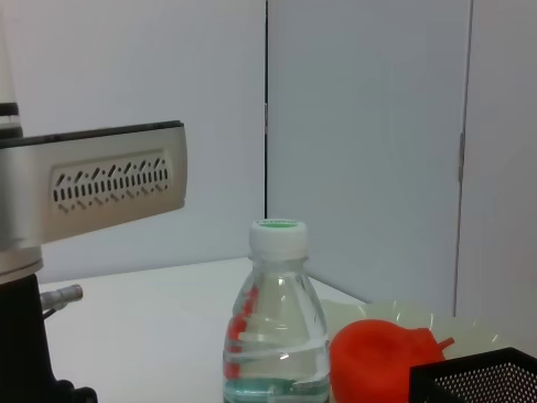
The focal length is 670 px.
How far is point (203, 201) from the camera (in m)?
0.955
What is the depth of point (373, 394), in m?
0.480
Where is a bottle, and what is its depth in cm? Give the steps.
Pixel: (277, 358)
Endpoints: (225, 338), (328, 338)
Size in the image = 328 − 225 = 103 px
Physical size ≈ 5.6 cm
Depth = focal length × physical size ÷ size in the image = 670 × 5.6 ÷ 103 = 36.4 cm
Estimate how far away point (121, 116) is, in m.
0.880
